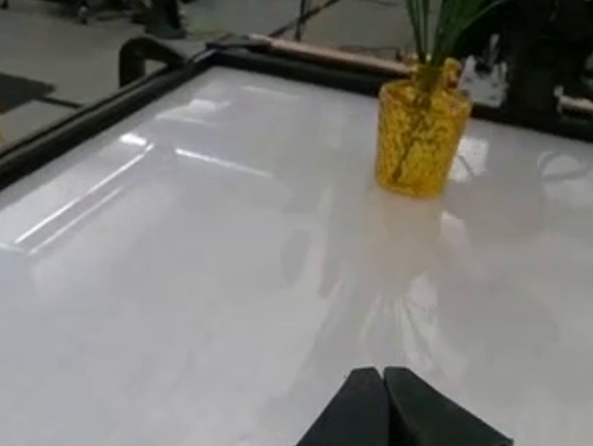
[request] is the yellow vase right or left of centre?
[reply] right
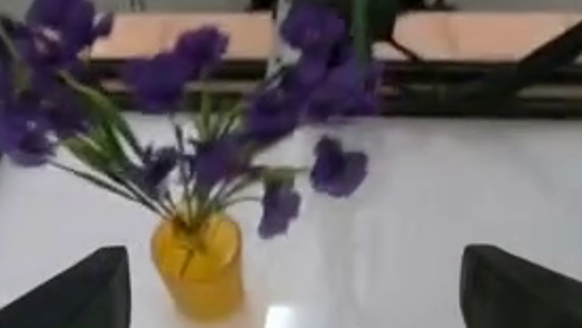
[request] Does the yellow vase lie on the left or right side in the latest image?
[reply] left
